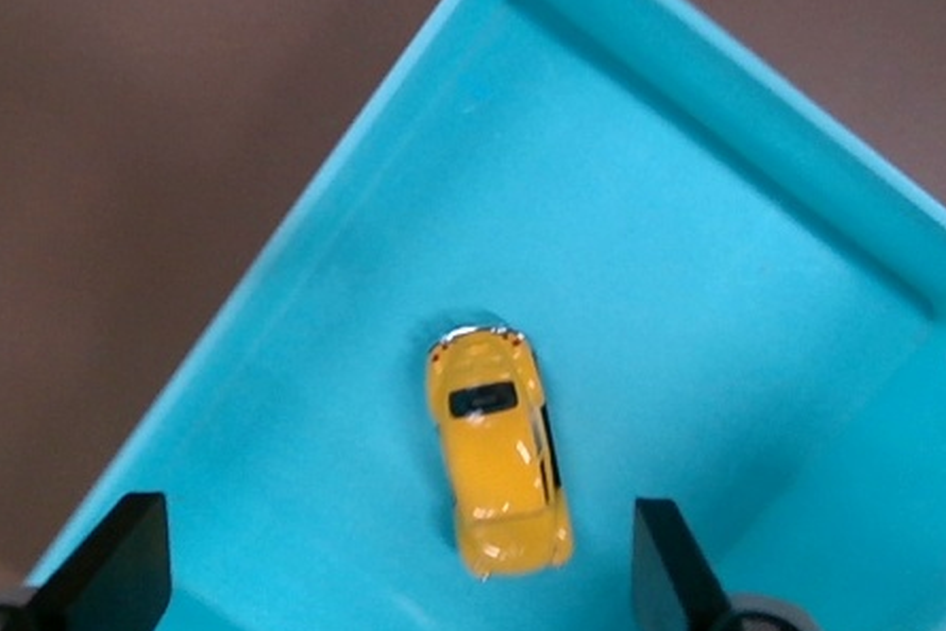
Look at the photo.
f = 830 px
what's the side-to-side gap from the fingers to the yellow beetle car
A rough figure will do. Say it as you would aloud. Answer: two centimetres to the right
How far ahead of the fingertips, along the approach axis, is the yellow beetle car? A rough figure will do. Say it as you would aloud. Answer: fourteen centimetres
